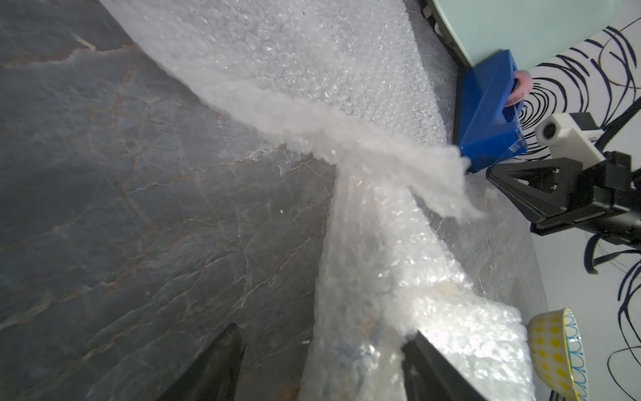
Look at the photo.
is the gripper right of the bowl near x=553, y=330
no

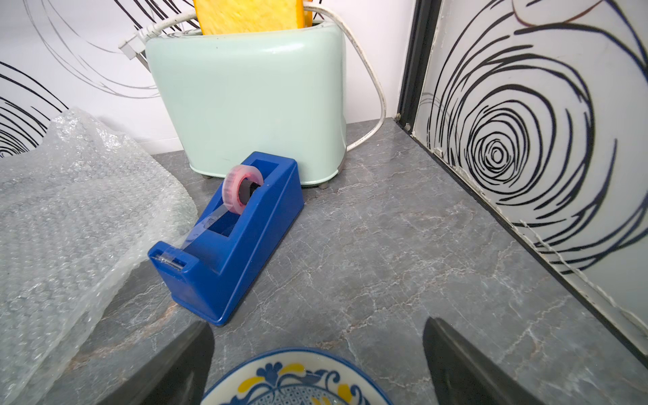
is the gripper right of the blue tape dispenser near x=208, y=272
yes

